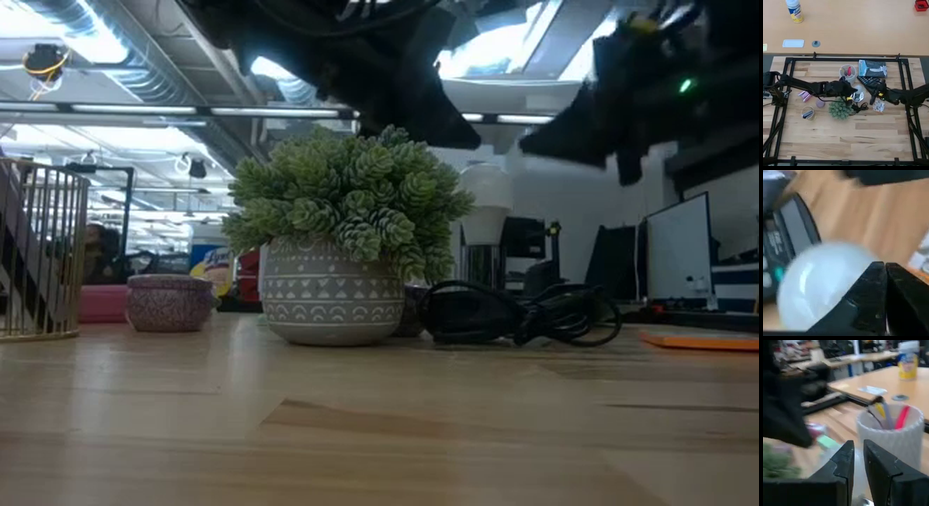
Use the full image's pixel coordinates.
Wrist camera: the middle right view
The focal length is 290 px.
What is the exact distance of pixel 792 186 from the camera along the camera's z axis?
0.420 meters

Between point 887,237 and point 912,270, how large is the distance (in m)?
0.057

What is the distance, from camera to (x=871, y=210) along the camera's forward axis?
0.380m

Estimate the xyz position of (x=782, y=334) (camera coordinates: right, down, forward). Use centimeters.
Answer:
(-0.8, 1.0, 3.6)

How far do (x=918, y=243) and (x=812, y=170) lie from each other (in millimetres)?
210

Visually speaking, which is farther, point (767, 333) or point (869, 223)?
point (869, 223)

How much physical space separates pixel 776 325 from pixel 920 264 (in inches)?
6.28

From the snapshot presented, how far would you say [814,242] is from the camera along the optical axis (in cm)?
28.4

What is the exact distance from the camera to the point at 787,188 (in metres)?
0.415

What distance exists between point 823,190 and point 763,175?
85mm

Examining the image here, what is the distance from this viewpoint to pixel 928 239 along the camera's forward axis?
0.337 metres

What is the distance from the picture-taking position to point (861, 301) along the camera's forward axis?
7.3cm

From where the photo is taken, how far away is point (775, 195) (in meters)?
0.352

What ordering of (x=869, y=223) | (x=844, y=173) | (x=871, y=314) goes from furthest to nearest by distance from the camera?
(x=869, y=223) → (x=844, y=173) → (x=871, y=314)

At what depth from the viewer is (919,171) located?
0.142 m

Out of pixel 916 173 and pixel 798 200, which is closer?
pixel 916 173

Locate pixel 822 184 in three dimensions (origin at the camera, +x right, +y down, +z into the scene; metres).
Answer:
(-0.035, -0.101, 0.421)
